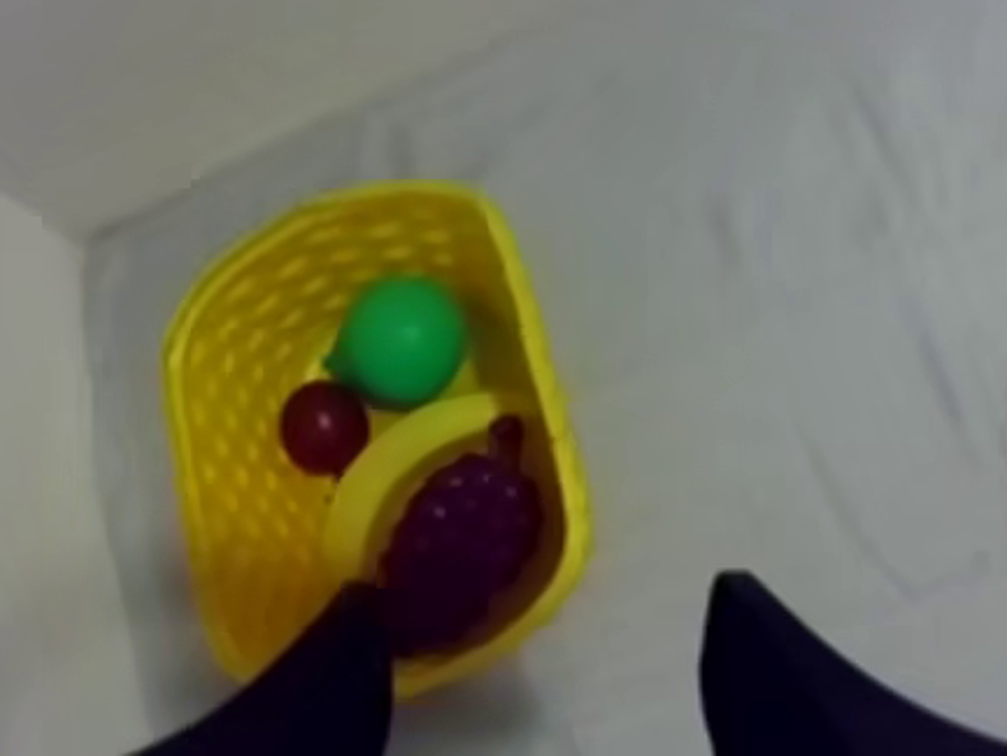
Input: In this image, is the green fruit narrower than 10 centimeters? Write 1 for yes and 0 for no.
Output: 1
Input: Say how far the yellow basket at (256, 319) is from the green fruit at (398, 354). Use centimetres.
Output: 7.8 centimeters
